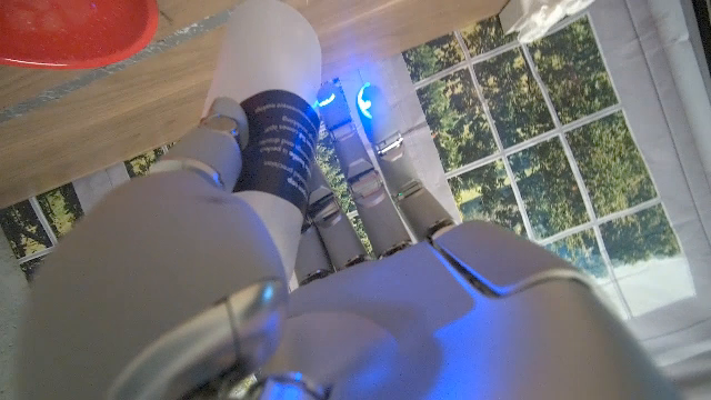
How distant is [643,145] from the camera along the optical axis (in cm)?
52.1

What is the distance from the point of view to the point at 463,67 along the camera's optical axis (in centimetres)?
54.7

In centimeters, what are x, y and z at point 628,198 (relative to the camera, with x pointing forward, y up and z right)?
(52.3, 1.4, 58.5)

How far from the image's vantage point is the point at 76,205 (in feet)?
2.043

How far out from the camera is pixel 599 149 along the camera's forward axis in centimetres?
52.7

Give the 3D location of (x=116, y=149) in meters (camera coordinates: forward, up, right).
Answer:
(0.533, 0.111, -0.501)

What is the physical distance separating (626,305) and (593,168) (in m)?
0.276

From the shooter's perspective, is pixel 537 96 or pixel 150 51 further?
pixel 537 96

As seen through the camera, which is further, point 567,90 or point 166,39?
point 567,90

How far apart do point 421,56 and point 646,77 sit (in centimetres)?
46.3

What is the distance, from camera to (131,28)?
0.753 ft

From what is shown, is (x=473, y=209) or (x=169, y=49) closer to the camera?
(x=169, y=49)

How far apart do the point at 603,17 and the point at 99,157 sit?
111.8cm

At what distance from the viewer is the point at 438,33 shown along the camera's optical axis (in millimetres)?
536

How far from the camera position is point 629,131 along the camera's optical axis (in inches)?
20.60

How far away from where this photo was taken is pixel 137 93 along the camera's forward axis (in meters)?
0.387

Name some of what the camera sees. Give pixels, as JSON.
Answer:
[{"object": "oil cruet", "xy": [270, 111]}]

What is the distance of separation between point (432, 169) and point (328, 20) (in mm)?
337
